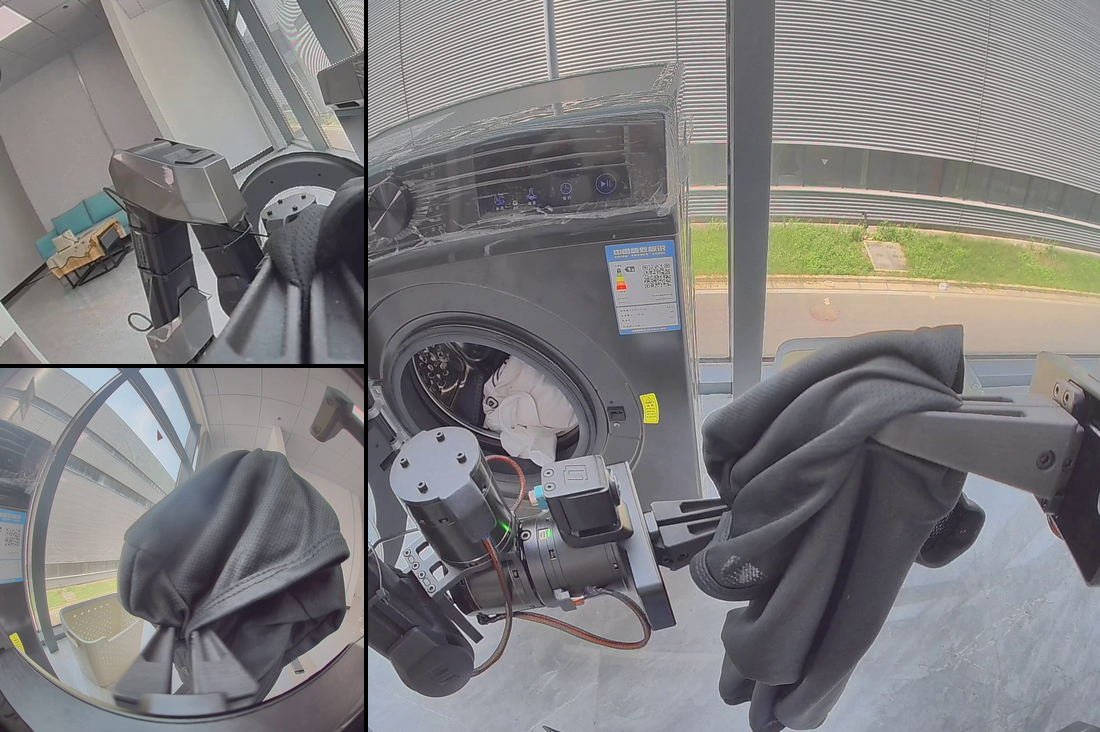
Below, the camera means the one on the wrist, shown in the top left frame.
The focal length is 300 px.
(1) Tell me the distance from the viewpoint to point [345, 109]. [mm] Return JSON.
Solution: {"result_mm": 631}
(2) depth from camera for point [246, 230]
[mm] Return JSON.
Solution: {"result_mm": 356}
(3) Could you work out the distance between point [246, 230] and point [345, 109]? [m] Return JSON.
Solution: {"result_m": 0.464}
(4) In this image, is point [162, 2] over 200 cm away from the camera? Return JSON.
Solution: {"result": true}
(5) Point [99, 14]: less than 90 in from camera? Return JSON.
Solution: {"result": false}
